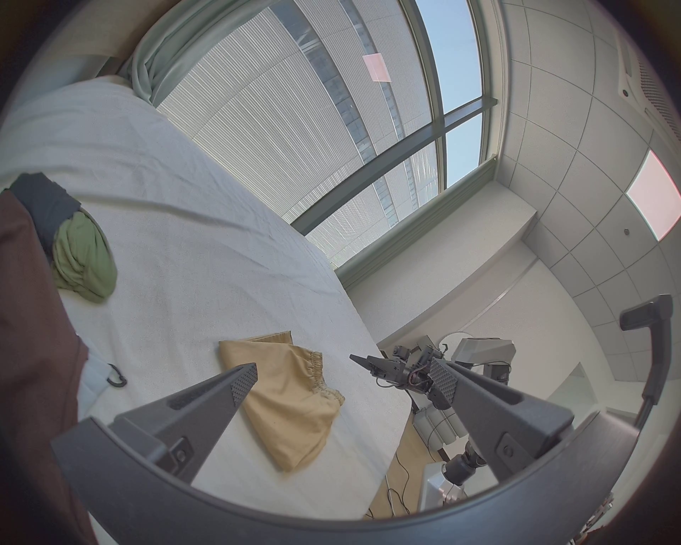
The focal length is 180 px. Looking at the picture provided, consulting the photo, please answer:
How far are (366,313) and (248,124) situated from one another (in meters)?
2.089

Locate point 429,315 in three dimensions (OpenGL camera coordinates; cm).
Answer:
(119.8, -57.4, -228.6)

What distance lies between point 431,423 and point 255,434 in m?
2.548

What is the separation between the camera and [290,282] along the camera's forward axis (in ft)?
2.373

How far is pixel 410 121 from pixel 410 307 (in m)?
1.877

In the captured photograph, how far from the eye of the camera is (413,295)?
203.7cm

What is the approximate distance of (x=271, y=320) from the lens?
471 mm

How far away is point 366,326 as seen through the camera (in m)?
2.110

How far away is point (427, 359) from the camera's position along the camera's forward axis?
15.74 inches

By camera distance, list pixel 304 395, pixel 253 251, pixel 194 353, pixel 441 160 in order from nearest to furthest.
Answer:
pixel 194 353 → pixel 304 395 → pixel 253 251 → pixel 441 160

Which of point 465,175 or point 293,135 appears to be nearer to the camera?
point 293,135

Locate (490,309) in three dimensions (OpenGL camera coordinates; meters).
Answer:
(2.188, -0.531, -2.189)

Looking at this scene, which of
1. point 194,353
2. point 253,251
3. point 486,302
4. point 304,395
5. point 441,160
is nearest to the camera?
point 194,353

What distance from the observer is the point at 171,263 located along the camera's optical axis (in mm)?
281

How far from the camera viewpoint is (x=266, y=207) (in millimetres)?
1119

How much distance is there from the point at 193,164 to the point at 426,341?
275.0cm

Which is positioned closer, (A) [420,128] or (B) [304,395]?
(B) [304,395]

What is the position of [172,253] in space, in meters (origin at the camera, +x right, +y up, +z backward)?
(-0.343, 0.040, -0.295)

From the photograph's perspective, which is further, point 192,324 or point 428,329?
point 428,329

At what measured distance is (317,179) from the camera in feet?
4.431

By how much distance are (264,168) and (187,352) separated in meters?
1.224

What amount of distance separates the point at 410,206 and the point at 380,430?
6.916 feet

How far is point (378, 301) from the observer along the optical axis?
7.090 feet
